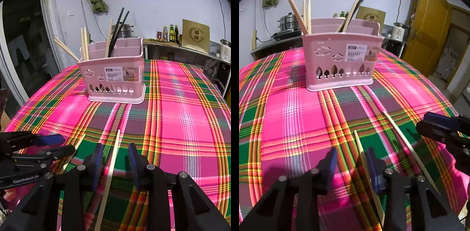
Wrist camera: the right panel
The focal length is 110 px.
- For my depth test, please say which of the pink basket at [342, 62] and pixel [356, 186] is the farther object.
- The pink basket at [342, 62] sits farther back.
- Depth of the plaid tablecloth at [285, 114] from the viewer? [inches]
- Around 6.0 inches.
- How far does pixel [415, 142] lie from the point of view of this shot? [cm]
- Looks like 15.4 centimeters.
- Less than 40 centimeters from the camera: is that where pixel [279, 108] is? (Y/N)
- Y.
